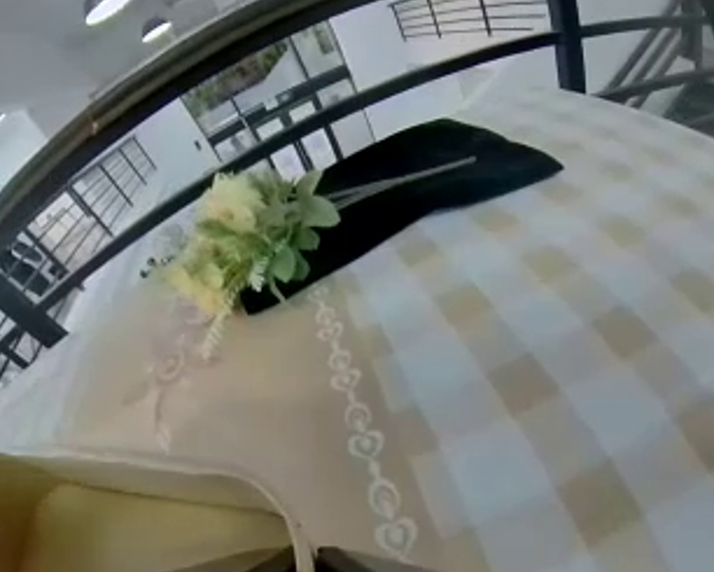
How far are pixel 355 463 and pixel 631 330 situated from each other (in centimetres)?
17.4

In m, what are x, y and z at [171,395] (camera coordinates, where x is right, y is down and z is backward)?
(-0.160, 0.089, -0.268)

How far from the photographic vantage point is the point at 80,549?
0.093 m

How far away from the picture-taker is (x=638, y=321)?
18.2 cm

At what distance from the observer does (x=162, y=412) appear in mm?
257

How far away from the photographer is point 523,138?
0.405m

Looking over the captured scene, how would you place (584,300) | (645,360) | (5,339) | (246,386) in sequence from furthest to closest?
(5,339)
(246,386)
(584,300)
(645,360)

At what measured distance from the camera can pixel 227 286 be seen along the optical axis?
0.945ft

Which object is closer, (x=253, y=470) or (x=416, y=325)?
(x=253, y=470)

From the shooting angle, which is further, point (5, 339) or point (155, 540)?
point (5, 339)

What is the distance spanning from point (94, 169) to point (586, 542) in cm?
604.5

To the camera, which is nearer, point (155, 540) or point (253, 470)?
point (155, 540)

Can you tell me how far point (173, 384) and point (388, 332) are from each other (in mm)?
195

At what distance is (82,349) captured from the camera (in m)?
0.419

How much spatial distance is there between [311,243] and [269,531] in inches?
9.76

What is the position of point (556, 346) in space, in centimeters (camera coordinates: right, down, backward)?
(11.3, 3.0, -18.8)

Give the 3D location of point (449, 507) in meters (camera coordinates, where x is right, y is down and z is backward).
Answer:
(0.045, 0.098, -0.139)

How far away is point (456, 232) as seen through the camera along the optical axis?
0.992ft

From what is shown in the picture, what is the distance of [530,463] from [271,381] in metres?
0.174

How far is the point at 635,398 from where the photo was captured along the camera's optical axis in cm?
14.9

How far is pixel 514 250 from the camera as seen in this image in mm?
261

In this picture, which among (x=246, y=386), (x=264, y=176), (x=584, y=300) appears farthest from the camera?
(x=264, y=176)

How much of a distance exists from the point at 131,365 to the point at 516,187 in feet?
1.395
